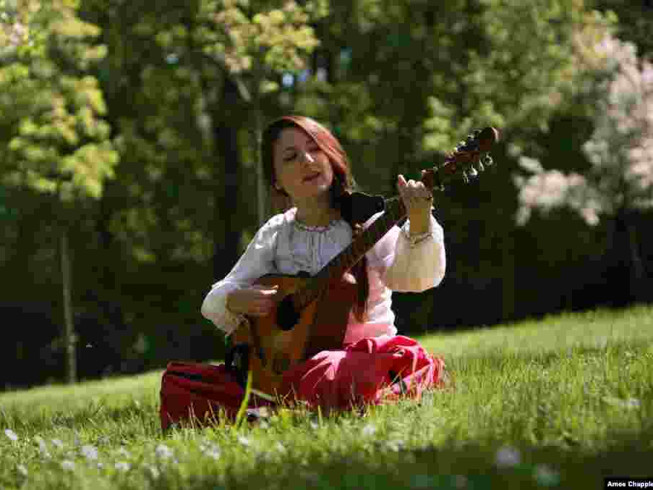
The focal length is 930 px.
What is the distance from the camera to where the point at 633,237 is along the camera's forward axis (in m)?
19.5

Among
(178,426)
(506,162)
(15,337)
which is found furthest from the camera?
(506,162)

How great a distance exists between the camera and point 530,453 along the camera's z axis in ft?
9.12

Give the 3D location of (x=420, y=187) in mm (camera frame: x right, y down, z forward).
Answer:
(436, -268, 4317)

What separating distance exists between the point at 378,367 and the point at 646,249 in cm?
1889

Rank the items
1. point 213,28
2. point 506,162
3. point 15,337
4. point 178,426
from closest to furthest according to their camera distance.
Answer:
point 178,426
point 213,28
point 15,337
point 506,162

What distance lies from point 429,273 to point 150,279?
1988 centimetres

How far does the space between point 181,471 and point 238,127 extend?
18113 mm

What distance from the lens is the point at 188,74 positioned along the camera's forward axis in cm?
2110

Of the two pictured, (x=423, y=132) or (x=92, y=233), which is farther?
(x=92, y=233)

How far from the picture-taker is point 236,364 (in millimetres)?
4968

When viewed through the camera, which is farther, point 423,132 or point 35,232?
point 35,232

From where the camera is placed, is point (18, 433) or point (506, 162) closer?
point (18, 433)

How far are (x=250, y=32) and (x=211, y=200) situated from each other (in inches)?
549

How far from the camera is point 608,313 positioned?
13.6 meters

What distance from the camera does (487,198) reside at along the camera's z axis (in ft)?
74.5

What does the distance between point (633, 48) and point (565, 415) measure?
18279 mm

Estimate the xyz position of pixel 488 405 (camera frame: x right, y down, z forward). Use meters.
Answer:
(0.65, 0.64, 3.74)

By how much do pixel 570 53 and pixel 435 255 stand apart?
15629mm

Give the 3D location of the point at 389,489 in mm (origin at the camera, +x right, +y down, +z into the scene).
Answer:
(169, 658, 2504)

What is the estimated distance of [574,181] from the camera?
19755 millimetres

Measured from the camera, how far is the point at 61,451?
4.20m

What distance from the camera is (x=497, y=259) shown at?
75.3 feet
